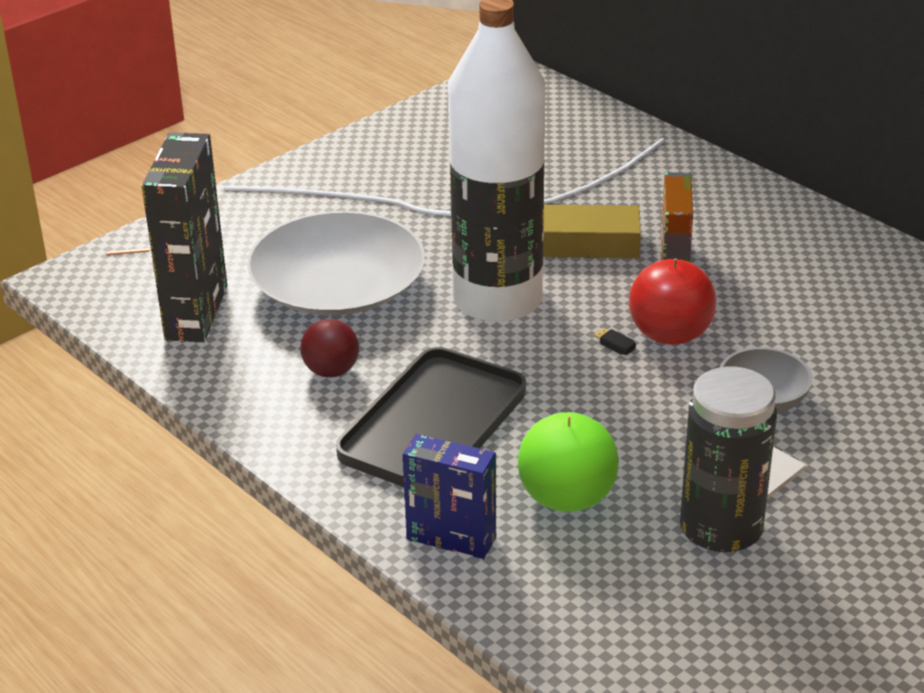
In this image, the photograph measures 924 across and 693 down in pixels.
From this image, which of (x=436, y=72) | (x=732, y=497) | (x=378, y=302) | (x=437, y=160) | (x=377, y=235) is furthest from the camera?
(x=436, y=72)

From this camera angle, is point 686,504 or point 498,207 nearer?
point 686,504

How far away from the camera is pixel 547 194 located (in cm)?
185.2

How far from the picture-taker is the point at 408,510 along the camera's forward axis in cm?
139.9

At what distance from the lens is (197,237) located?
159.5 cm

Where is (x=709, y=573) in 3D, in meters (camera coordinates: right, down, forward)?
(0.198, 0.181, 1.384)

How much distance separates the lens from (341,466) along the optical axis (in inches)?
58.95

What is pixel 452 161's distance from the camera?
5.229 feet

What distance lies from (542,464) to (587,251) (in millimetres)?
398

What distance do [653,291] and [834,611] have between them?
37.0cm

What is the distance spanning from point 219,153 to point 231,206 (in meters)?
1.947

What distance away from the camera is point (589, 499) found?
141.2 cm

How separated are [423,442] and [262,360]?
298 millimetres

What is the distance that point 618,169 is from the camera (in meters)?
1.882

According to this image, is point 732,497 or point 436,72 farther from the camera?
point 436,72

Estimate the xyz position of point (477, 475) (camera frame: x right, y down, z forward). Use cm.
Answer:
(1.2, 10.1, 134.9)

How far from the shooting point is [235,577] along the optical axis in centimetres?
269.7

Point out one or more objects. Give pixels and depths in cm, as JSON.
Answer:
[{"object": "jar", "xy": [727, 458], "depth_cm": 133.7}]
